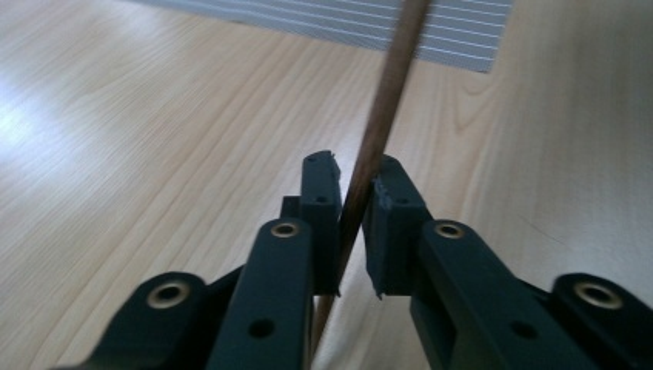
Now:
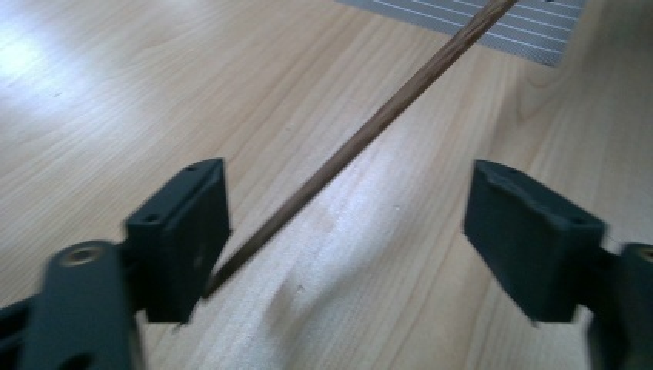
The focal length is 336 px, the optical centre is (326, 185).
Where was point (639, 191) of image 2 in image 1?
[576, 188]
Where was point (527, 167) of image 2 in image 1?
[469, 175]
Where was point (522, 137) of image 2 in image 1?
[462, 147]
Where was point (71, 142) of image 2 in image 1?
[1, 203]
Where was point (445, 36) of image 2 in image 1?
[381, 53]
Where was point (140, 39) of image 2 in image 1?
[77, 86]
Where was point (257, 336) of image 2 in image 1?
out of view
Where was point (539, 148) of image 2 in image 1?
[479, 156]
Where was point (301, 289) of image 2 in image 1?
hidden
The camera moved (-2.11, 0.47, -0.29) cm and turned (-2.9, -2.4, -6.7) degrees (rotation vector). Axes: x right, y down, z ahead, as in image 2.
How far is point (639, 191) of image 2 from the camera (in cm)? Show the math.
Match in image 1: (576, 188)
Lens distortion: small
Corrected for the turn = (576, 188) rotated by (2.9, 2.4, 6.7) degrees = (597, 202)
Parallax in x = 597 − 639 = -42 px
Pixels from centre = 597 − 326 = 271 px
Depth = (focal length × move right − pixels from centre × move ahead) ÷ parallax = (336 × (-2.11) − 271 × (-0.29)) ÷ (-42) = (-708.96 − (-78.59)) ÷ (-42) = -630.37 ÷ (-42) = 15.0 cm
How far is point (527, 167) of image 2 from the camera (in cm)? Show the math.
Match in image 1: (469, 175)
Lens distortion: small
Corrected for the turn = (469, 175) rotated by (2.9, 2.4, 6.7) degrees = (487, 176)
Parallax in x = 487 − 527 = -40 px
Pixels from centre = 487 − 326 = 161 px
Depth = (focal length × move right − pixels from centre × move ahead) ÷ parallax = (336 × (-2.11) − 161 × (-0.29)) ÷ (-40) = (-708.96 − (-46.69)) ÷ (-40) = -662.27 ÷ (-40) = 16.6 cm
